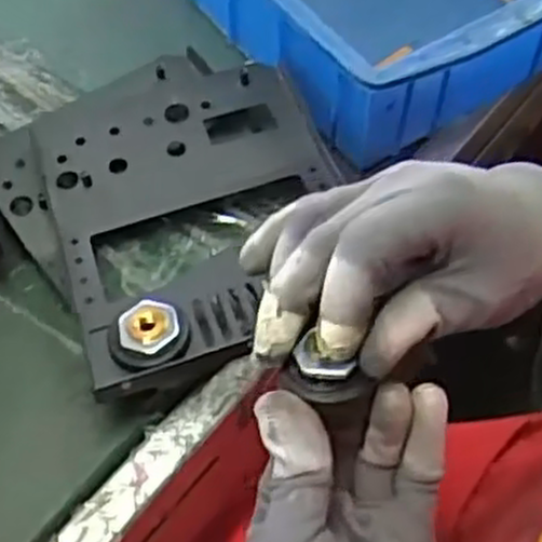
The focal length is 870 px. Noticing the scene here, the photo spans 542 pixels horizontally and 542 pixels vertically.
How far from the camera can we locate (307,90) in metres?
0.486

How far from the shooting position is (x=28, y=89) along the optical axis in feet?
1.756

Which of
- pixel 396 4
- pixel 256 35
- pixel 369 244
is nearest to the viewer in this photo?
pixel 369 244

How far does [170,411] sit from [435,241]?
167 millimetres

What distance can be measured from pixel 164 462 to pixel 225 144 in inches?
7.14

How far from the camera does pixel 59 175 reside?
0.481 meters

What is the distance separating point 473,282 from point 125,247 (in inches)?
8.01

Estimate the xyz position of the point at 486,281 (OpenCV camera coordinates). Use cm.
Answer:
(8.3, 0.4, 33.8)

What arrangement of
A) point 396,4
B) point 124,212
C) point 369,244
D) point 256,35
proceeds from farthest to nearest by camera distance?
point 396,4
point 256,35
point 124,212
point 369,244

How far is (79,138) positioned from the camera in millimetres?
489

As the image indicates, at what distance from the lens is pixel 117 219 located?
45.7 cm

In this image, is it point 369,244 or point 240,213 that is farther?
point 240,213

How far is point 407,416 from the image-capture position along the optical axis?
34.3 centimetres

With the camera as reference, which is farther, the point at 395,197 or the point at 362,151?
the point at 362,151

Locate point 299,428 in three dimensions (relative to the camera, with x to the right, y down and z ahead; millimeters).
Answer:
(11, 58, 329)

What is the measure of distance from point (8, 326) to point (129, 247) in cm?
7.5

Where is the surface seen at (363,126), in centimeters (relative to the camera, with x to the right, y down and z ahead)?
(5.1, -7.9, 47.3)

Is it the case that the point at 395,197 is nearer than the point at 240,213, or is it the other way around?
the point at 395,197

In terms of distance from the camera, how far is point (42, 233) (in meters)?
0.468

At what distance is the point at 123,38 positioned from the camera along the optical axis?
55.0cm

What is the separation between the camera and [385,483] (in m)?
0.360

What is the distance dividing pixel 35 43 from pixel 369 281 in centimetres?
33.9

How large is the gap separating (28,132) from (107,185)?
0.063 meters
